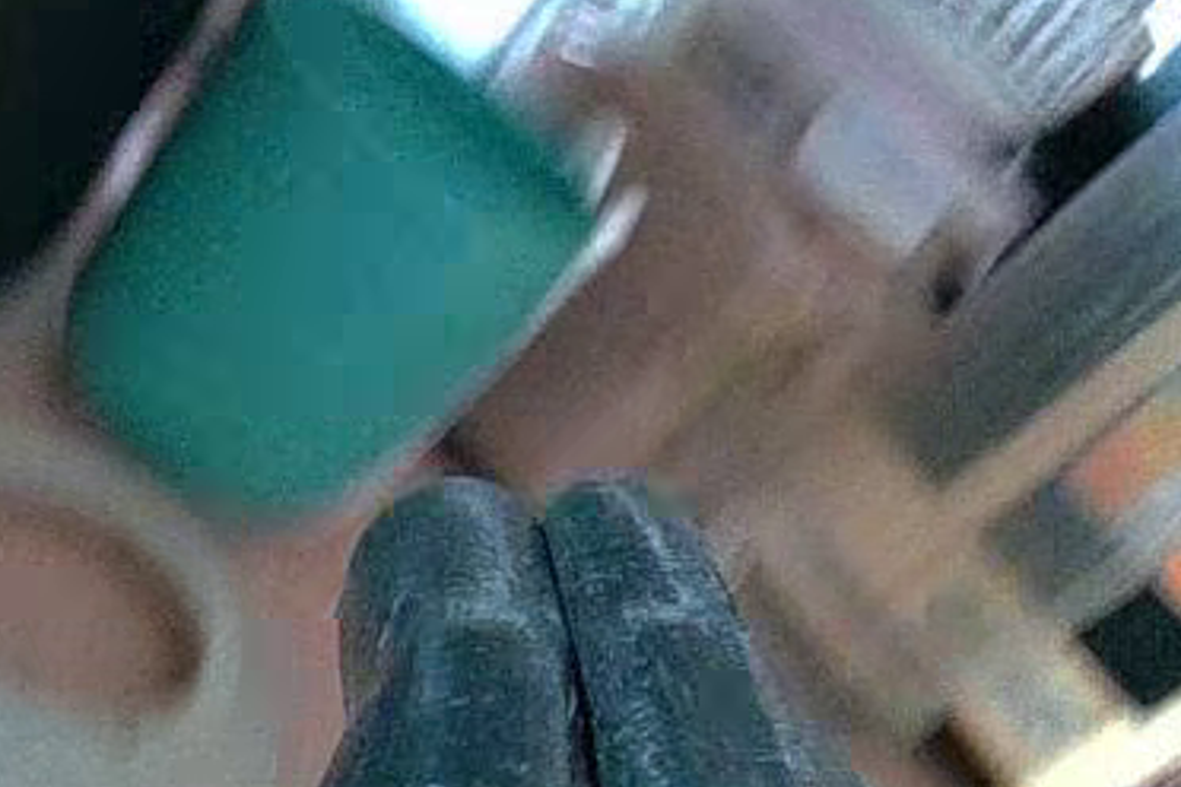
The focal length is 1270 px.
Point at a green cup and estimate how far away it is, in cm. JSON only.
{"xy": [303, 245], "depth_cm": 21.7}
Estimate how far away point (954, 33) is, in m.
0.279
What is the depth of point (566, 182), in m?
0.250
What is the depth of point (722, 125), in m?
0.292
